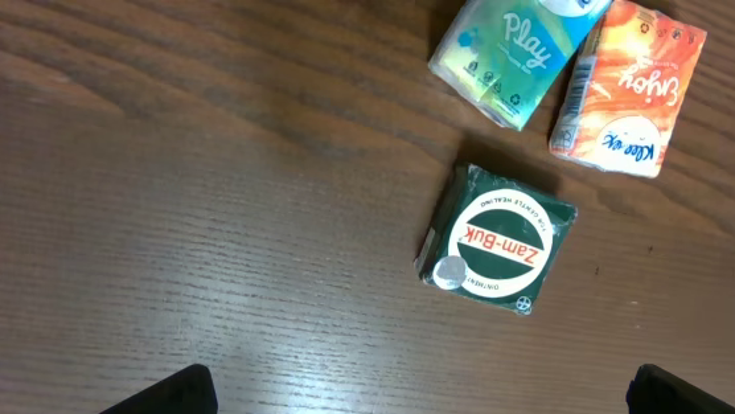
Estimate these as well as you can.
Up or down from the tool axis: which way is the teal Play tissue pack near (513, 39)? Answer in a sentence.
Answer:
To aim directly at the teal Play tissue pack near (513, 39), the end effector must shift, in its own frame, up.
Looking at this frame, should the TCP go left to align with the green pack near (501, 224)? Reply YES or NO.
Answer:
NO
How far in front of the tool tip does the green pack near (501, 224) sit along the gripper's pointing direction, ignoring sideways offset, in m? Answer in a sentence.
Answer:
Only counting the approach direction, the green pack near (501, 224) is forward of the fingertip plane by 0.117 m.
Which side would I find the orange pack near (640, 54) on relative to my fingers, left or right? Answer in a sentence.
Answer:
The side of the gripper that the orange pack near (640, 54) is on is the right.
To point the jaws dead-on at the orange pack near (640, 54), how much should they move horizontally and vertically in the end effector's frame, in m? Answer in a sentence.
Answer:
The sideways and vertical offset from the gripper's axis to the orange pack near (640, 54) is 0.105 m right and 0.062 m up.
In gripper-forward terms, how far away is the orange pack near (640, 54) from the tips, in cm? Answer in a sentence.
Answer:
To be level with the orange pack near (640, 54), the gripper must still advance 14.7 cm.
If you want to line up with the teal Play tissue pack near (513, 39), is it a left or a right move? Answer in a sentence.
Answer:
The teal Play tissue pack near (513, 39) lies to the gripper's right.
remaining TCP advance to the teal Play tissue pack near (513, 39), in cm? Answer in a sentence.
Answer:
The gripper's remaining advance to be level with the teal Play tissue pack near (513, 39) is 12.9 cm.
